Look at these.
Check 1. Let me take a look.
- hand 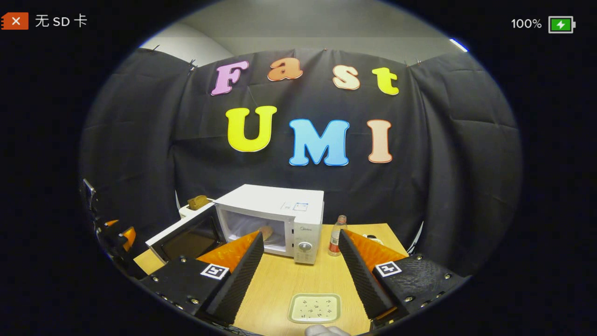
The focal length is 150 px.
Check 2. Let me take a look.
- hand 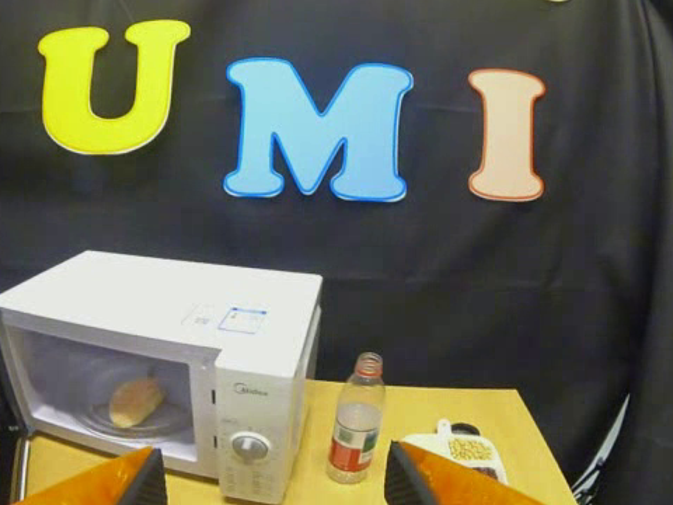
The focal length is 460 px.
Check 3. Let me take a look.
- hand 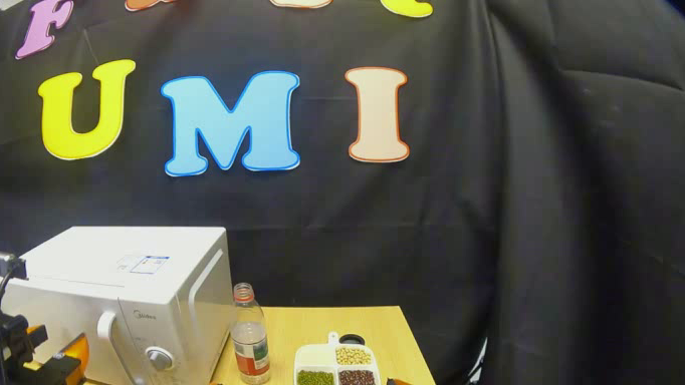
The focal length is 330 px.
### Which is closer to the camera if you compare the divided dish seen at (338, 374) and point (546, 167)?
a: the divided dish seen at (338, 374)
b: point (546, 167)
a

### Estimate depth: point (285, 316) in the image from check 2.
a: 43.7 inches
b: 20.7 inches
b

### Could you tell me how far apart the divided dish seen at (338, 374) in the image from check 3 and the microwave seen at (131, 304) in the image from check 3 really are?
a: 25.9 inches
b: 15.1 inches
b

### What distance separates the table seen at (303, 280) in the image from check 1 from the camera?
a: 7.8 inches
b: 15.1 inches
b

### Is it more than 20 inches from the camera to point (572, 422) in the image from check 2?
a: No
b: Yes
b

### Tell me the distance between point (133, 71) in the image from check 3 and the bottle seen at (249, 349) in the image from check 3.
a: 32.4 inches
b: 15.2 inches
a

